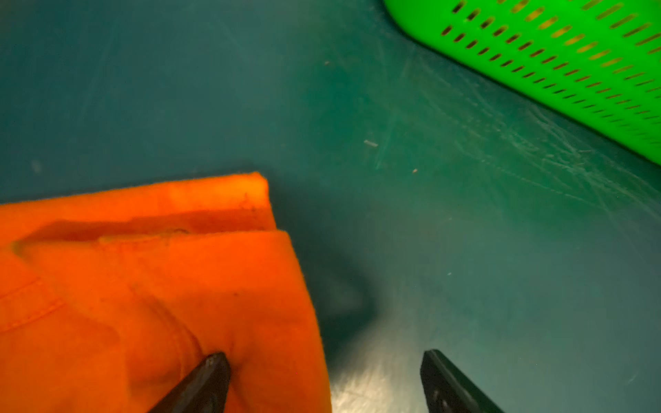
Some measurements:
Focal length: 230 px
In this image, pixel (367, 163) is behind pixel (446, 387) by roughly 4.7 cm.
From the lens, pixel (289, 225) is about 10.6 cm away.
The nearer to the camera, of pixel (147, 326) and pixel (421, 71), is pixel (147, 326).
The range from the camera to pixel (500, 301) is 13.1 cm.
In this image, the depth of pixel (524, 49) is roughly 10.9 cm.
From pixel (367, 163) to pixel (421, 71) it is 6.1 cm.
